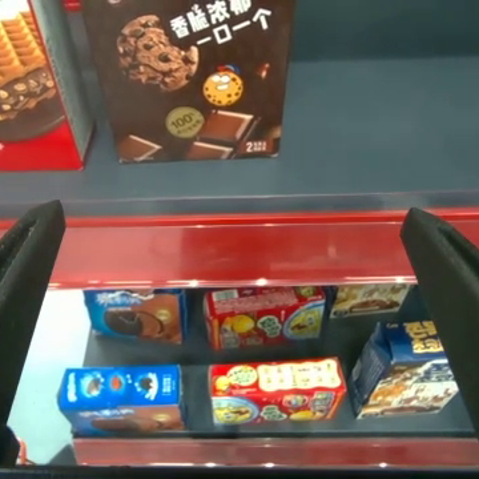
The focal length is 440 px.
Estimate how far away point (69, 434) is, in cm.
51.5
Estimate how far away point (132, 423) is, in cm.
46.4
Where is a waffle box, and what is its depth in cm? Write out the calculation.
Pixel: (292, 390)
Endpoints: (212, 396), (345, 387)
Size in the image = √((345 − 212)² + (396 − 387)²) = 133 px
Real size ≈ 13.7 cm
Distance from the camera = focal length × real size / size in the image = 440 × 13.7 / 133 = 45.3 cm
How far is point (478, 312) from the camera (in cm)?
9.1
